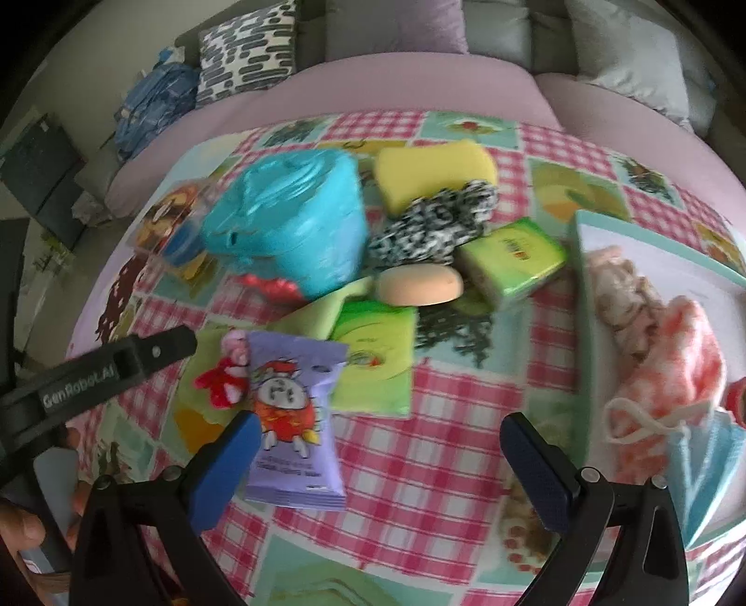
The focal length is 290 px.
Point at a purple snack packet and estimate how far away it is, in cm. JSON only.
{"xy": [293, 419], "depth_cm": 13.6}
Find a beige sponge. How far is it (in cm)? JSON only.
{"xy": [419, 284], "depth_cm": 14.6}
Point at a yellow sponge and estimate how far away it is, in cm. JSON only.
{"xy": [433, 172], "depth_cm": 19.3}
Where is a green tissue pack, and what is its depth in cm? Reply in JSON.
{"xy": [513, 260], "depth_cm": 15.6}
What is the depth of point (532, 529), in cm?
11.2
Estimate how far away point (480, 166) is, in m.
0.19
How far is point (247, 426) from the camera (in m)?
0.10
